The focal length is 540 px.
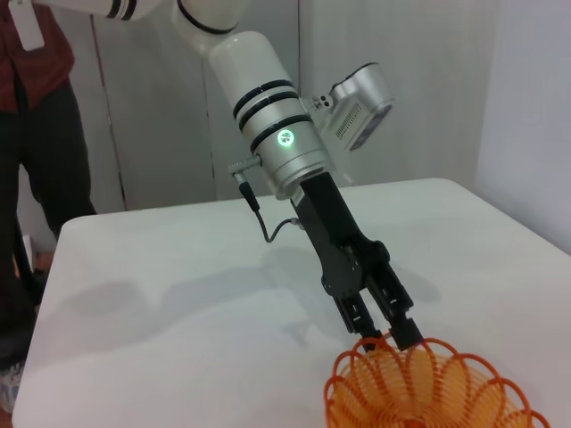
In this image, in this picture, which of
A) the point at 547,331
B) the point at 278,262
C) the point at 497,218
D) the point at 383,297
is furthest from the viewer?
the point at 497,218

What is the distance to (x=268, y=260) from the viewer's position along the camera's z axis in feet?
2.15

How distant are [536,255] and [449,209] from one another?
15.1 cm

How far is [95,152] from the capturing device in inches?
67.56

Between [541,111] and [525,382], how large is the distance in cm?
39.6

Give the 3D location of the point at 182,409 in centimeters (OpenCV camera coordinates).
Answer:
(-8.8, 15.7, 43.9)

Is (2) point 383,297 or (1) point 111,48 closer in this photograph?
(2) point 383,297

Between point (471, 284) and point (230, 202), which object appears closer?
point (471, 284)

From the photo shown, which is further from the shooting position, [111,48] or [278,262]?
[111,48]

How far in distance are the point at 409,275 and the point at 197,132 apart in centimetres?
124.5

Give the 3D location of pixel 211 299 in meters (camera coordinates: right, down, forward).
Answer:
(-0.085, 0.090, 0.579)

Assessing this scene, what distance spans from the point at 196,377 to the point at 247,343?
0.06m

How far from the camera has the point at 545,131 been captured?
720mm

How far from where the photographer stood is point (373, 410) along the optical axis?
0.40m

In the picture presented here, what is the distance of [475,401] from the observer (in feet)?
1.30

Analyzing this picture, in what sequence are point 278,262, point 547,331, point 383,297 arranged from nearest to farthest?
point 383,297 < point 547,331 < point 278,262

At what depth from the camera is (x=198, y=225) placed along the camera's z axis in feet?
2.42

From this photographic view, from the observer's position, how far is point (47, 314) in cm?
55.1

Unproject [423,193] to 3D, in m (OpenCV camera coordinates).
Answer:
(0.207, -0.034, 0.851)

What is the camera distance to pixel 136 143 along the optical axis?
1740 millimetres

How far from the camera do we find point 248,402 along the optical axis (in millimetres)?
447

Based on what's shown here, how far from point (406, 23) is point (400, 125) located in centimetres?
19.8

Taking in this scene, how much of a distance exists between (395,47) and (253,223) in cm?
56.3
